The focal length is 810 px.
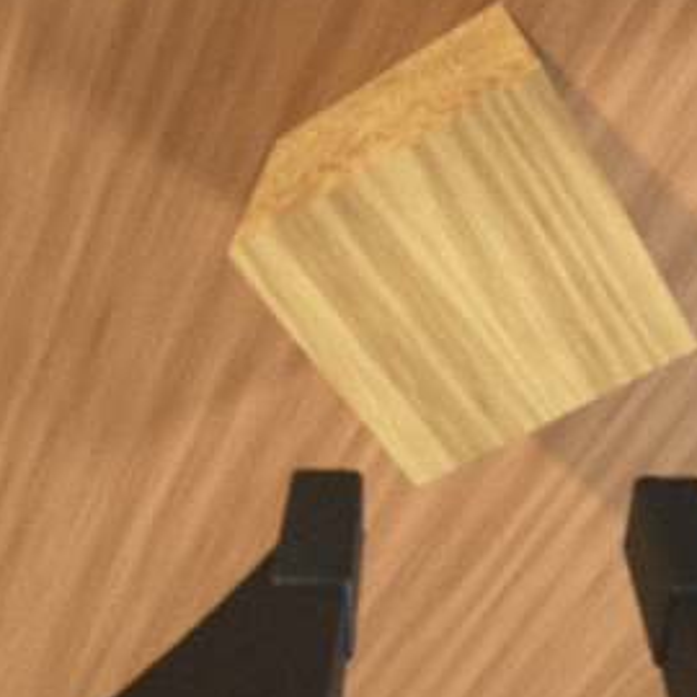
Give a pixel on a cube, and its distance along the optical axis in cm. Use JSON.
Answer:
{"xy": [455, 254], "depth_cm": 13.4}

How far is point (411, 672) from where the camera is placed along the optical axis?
0.940 feet

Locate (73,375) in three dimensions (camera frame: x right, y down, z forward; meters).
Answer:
(-0.073, 0.006, 0.227)

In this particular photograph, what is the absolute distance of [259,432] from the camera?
0.234 m

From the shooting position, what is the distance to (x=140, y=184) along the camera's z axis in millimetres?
195

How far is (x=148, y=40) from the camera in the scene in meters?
0.176

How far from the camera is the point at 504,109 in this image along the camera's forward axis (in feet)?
0.394

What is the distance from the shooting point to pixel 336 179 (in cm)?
13.3

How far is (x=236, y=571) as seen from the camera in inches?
10.41

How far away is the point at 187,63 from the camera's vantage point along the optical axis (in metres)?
0.178
